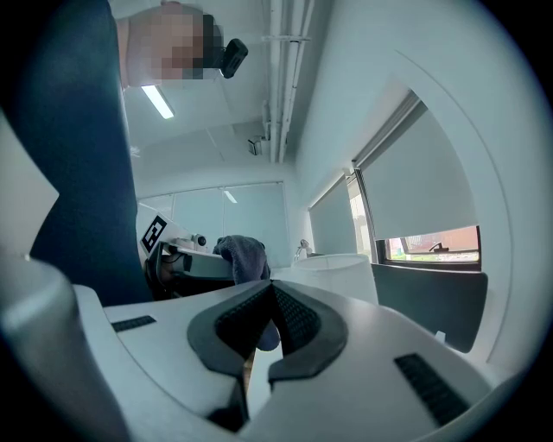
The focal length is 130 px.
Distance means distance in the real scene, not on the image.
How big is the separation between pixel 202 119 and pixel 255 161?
4.925 feet

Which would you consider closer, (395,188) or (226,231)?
(395,188)

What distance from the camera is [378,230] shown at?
769mm

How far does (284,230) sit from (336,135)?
5.567ft

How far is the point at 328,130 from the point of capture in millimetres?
1004

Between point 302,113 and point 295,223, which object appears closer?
point 302,113

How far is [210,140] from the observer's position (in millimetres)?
2580

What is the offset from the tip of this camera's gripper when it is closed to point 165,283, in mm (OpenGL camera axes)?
(-144, -35, -30)

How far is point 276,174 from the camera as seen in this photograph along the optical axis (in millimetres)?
2492

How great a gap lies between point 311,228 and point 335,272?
219.3cm

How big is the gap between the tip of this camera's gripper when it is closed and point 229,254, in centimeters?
5.6

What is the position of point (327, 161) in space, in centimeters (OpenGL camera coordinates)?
(49.2, 55.8, -115.6)

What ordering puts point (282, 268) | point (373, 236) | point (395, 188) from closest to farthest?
point (395, 188), point (373, 236), point (282, 268)

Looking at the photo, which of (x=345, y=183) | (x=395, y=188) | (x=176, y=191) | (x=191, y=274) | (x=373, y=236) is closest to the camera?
(x=191, y=274)

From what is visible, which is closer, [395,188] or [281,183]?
[395,188]

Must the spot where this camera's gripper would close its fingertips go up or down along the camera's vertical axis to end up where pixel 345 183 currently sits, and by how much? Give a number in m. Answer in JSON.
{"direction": "up", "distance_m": 0.382}

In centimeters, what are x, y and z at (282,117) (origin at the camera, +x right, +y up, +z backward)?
(9.5, 139.9, -152.9)

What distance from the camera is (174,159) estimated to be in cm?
251.8

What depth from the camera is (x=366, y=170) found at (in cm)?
83.2

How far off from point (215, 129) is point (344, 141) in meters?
3.01

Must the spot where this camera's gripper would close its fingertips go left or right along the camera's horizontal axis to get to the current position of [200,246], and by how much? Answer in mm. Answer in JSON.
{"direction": "left", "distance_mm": 128}

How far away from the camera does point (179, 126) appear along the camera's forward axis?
7.134ft

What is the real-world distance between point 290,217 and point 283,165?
1.08 meters

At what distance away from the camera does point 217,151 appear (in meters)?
2.56

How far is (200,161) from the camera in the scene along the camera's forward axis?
2520mm

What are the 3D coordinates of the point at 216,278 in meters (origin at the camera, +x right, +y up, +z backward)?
(-0.068, -0.067, -0.134)

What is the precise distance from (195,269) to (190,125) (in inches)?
138.42
